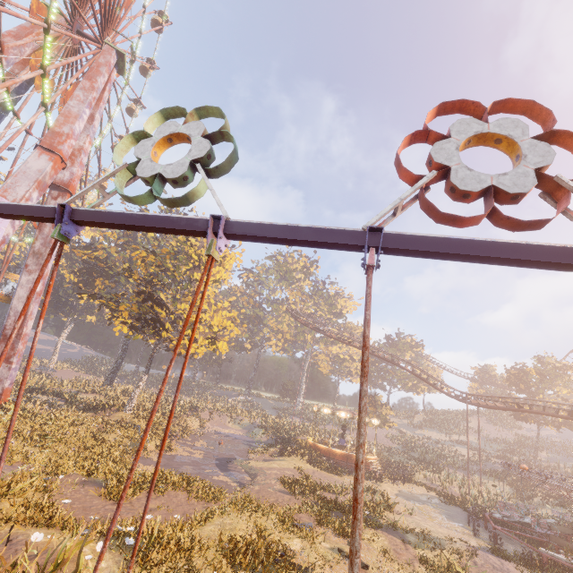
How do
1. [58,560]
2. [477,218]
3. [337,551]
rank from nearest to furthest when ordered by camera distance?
[477,218] → [58,560] → [337,551]

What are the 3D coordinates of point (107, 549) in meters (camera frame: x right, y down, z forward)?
(-4.68, 6.88, 7.50)

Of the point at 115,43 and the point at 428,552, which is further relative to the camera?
the point at 115,43

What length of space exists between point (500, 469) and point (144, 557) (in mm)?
49183

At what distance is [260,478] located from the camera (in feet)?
61.8

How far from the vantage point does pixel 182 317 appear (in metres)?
27.9

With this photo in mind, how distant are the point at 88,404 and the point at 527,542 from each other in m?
35.8

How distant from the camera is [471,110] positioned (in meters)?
2.24

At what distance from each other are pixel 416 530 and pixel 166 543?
13586 mm

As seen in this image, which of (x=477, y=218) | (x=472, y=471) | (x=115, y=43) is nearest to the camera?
(x=477, y=218)

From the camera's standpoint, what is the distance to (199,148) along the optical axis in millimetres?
2473

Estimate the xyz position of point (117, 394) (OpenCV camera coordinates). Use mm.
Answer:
(-20985, 13415, 35625)

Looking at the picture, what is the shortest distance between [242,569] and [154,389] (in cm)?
5750

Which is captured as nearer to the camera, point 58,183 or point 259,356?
point 58,183

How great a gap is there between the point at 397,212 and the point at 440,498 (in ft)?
106

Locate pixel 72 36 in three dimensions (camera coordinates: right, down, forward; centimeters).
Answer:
(-1350, -1575, 1803)

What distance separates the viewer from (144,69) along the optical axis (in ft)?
126

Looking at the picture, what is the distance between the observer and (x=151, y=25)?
36.0 m

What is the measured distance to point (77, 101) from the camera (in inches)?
745

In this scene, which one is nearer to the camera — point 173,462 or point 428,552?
point 428,552

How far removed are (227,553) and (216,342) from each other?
19736 millimetres

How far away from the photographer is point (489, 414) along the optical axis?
67.6 metres

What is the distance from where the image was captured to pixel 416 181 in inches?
80.2
